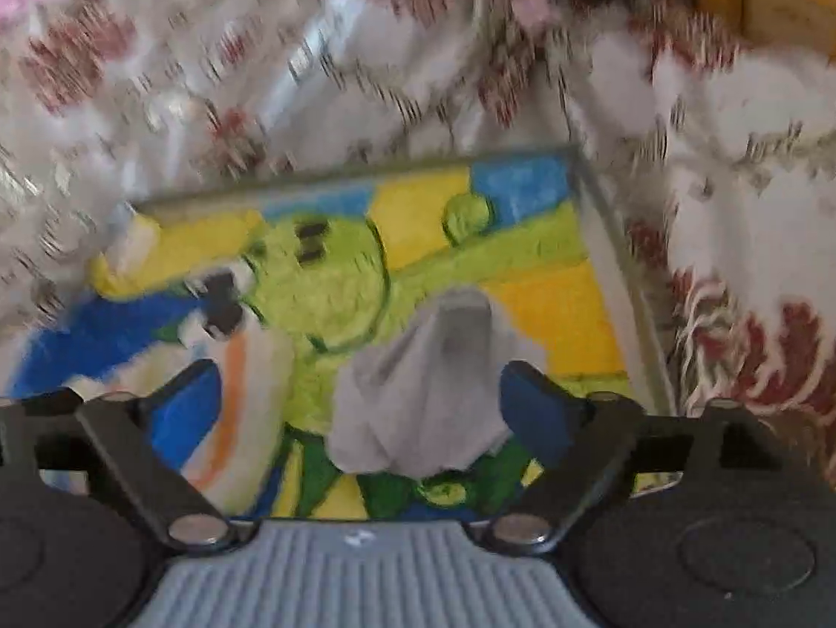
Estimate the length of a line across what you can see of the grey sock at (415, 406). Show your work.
True span: about 10.2 cm
Opposite edges: (335, 466), (520, 330)
Span in the image = sqrt((520 - 335)^2 + (466 - 330)^2) = 230 px
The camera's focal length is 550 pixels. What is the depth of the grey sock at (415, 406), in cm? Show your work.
Depth = focal length * true span / span in the image = 550 * 10.2 / 230 = 24.4 cm
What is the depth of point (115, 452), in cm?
7.0
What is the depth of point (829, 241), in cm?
19.9
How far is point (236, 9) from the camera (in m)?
0.501
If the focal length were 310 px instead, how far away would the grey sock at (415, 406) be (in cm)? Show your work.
Depth = focal length * true span / span in the image = 310 * 10.2 / 230 = 13.7 cm
